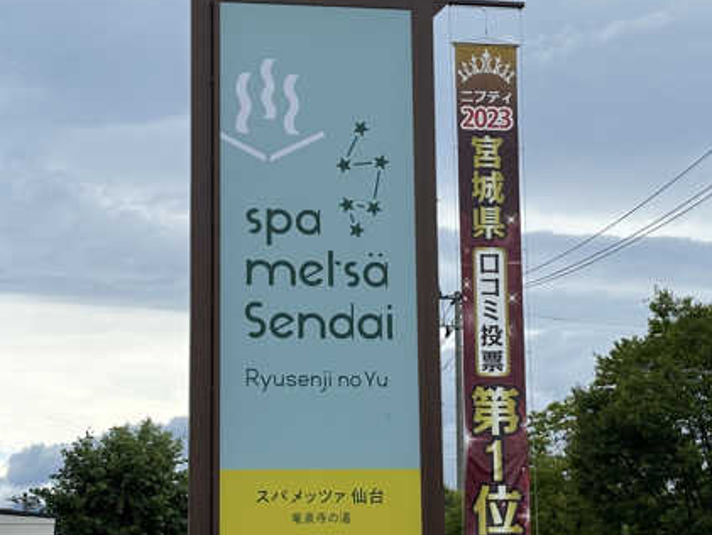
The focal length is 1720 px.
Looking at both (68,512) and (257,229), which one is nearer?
(257,229)

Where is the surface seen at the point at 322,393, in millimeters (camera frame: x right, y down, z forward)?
(-433, 1611, 22140)

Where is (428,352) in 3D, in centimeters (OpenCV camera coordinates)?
(95, 111, 2249)

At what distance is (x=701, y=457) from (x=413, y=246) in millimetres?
33910

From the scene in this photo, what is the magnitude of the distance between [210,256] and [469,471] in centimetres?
485

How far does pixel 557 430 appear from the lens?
69884 mm

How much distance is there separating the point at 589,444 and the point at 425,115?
115 ft

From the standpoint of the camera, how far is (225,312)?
2201 cm

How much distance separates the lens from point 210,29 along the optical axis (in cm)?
2277

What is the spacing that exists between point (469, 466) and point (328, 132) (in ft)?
16.5

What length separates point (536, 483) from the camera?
66575 mm

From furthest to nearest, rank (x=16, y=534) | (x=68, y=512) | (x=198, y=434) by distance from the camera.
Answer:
(x=68, y=512), (x=16, y=534), (x=198, y=434)

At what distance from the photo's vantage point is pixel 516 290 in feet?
82.2

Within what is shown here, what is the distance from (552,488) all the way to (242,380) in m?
46.2

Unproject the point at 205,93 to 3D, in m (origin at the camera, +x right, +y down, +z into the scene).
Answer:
(-1.97, -2.27, 22.50)

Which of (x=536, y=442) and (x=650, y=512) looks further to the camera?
(x=536, y=442)

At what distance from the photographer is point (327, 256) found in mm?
22434

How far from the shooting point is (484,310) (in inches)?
987

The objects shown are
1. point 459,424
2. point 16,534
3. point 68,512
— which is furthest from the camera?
point 68,512

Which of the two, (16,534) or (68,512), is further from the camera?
(68,512)

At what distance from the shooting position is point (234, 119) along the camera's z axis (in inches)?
889

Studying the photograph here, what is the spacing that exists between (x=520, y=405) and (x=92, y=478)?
47.5 metres

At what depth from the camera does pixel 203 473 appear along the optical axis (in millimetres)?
21619
